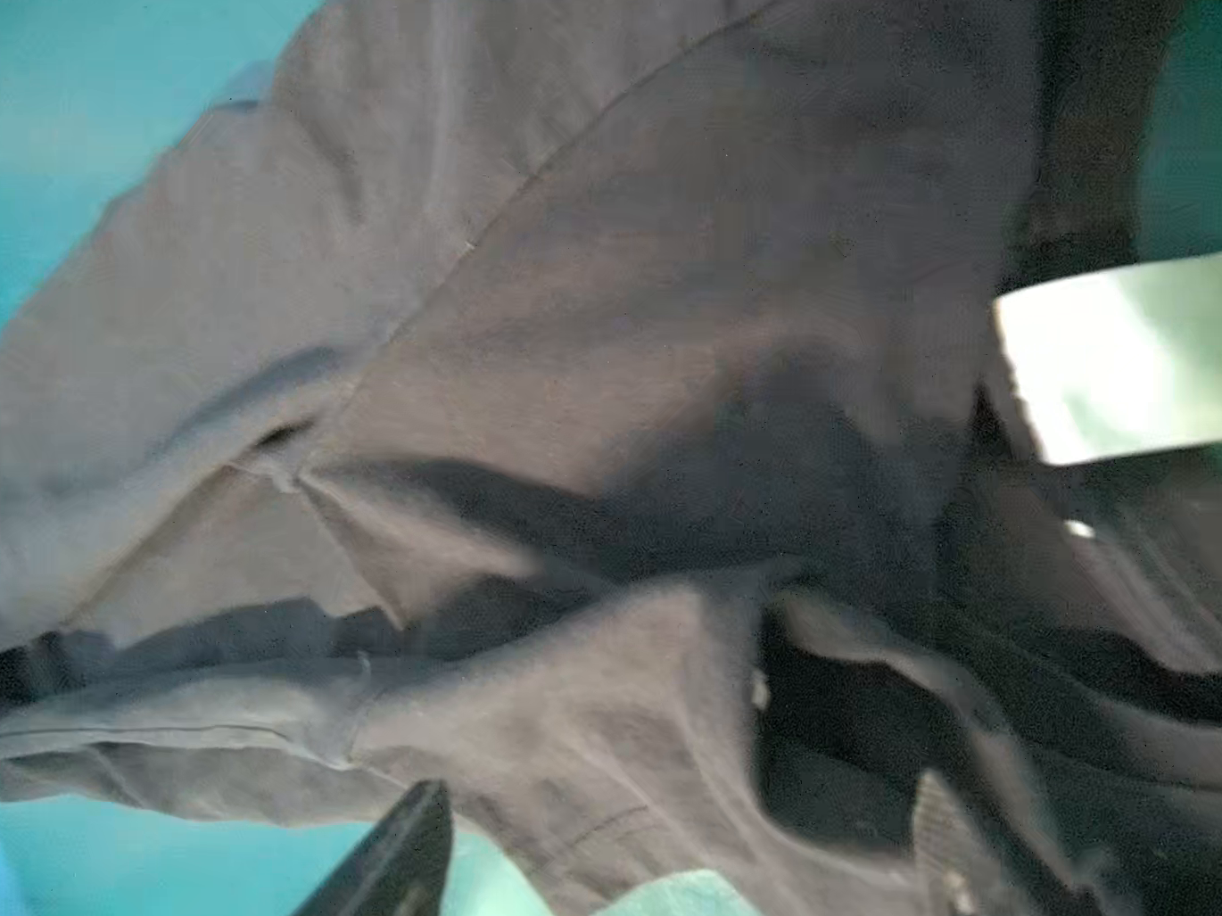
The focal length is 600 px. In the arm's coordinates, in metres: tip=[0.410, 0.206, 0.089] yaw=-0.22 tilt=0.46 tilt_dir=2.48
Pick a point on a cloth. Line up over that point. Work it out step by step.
Cloth: pixel (475, 455)
Going straight down, the gripper lands at: (720, 700)
Gap right in the picture ≈ -0.085 m
Gap up in the picture ≈ 0.035 m
Picture right, in the arm's axes = (cos(yaw), sin(yaw)) = (cos(-0.22), sin(-0.22)) = (0.976, -0.218)
Picture up, in the arm's axes = (-sin(yaw), cos(yaw)) = (0.218, 0.976)
Move = gap right × picture right + gap up × picture up = -0.085 × (0.976, -0.218) + 0.035 × (0.218, 0.976) = (-0.075, 0.053) m
Goal = tip + move = (0.410, 0.206) + (-0.075, 0.053) = (0.335, 0.259) m
Distance to move = √((-0.075)² + 0.053²) = 0.092 m
Already lined up (within 0.02 m)? 0.092 ≥ 0.02, so no
